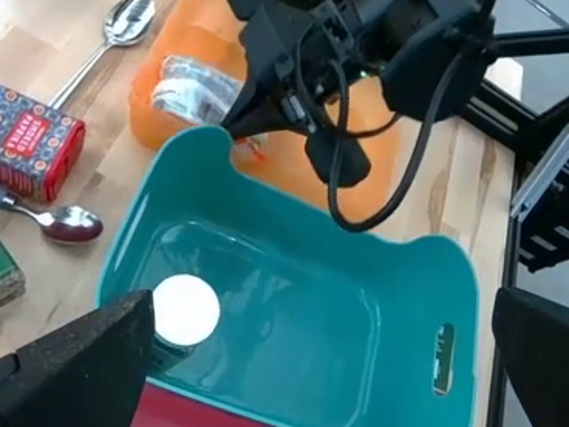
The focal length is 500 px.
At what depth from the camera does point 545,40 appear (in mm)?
568

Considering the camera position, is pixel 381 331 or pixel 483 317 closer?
pixel 381 331

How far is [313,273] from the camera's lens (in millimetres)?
482

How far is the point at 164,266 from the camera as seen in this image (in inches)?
16.82

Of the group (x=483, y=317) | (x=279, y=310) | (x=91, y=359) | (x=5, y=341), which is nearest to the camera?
(x=91, y=359)

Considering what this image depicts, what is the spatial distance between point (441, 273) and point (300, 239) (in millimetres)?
126

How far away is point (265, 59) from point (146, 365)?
0.940ft

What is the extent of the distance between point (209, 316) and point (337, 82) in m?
0.19

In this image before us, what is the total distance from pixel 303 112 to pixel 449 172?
311 mm

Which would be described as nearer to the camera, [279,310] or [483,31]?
[483,31]

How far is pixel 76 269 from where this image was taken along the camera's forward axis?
0.40 meters

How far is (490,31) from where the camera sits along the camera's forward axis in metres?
0.33

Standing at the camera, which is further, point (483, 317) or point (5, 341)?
point (483, 317)

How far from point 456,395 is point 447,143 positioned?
1.196ft

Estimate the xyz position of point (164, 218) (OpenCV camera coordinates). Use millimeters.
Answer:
(-103, 5, 432)

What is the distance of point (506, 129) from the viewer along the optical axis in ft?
2.27

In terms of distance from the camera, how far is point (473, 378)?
1.229 ft

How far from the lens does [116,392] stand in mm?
87

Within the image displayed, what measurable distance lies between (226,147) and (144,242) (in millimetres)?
105

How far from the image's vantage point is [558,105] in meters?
0.64

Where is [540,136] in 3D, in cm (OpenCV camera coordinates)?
(34.3, -10.2, 67.3)

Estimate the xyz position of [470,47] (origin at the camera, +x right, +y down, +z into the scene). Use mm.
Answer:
(120, -107, 325)

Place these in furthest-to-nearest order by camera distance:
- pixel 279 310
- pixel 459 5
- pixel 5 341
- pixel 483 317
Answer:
pixel 483 317 > pixel 279 310 > pixel 5 341 > pixel 459 5
